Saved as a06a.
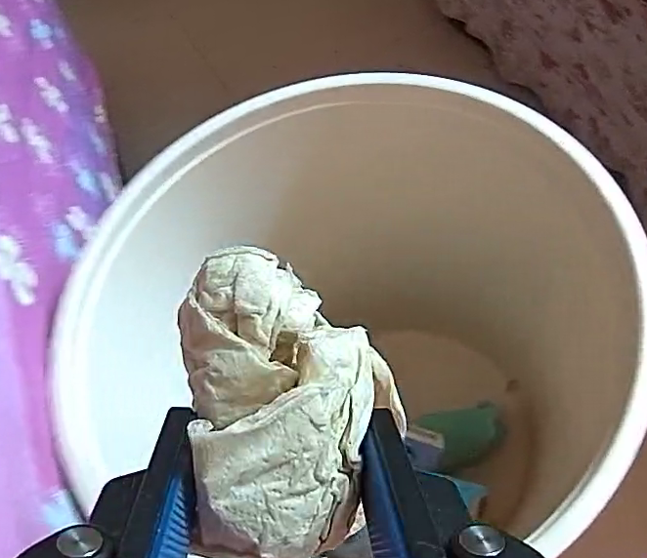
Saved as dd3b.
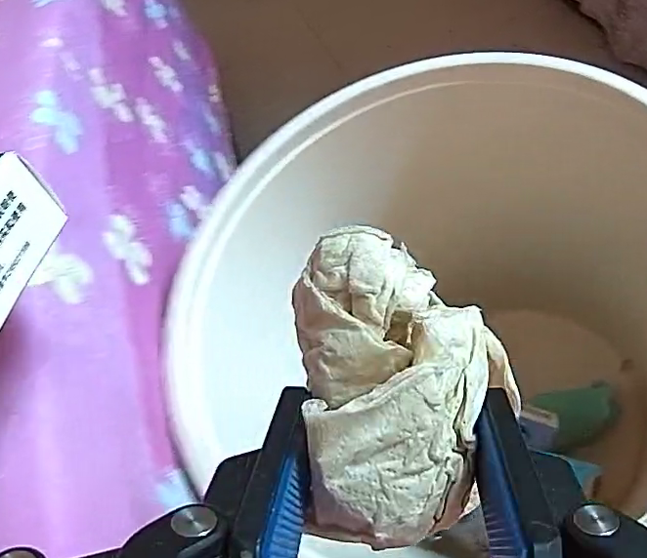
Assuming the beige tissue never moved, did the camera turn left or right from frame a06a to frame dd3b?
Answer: left
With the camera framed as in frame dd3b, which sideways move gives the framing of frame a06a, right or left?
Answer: right
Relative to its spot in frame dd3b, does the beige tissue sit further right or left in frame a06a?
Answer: left
